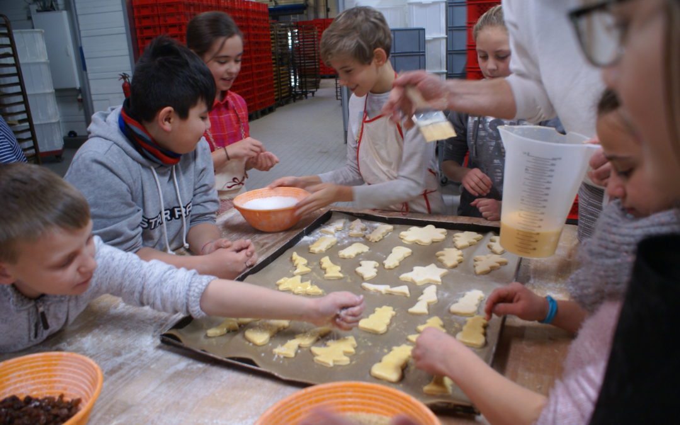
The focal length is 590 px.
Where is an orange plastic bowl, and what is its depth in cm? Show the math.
Location: (347, 404)
Endpoints: (257, 419), (425, 405)
Size in pixels = sqrt((425 - 257)**2 + (419 - 405)**2) = 169 px
True size ~ 22.2 cm
Depth = focal length * true size / size in pixels = 590 * 22.2 / 169 = 77.5 cm
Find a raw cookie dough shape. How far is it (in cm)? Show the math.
Location: (300, 342)
Endpoints: (275, 354), (330, 328)
Size in pixels = sqrt((330 - 275)**2 + (354 - 328)**2) = 61 px
True size ~ 10.7 cm
Depth = focal length * true size / size in pixels = 590 * 10.7 / 61 = 103.5 cm
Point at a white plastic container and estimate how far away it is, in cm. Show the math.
Location: (539, 186)
Endpoints: (526, 256), (550, 127)
Size in pixels = sqrt((550 - 526)**2 + (256 - 127)**2) = 131 px
True size ~ 24.9 cm
Depth = focal length * true size / size in pixels = 590 * 24.9 / 131 = 112.1 cm
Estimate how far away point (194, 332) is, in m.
1.067
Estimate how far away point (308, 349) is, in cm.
102.7
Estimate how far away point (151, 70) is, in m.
1.324
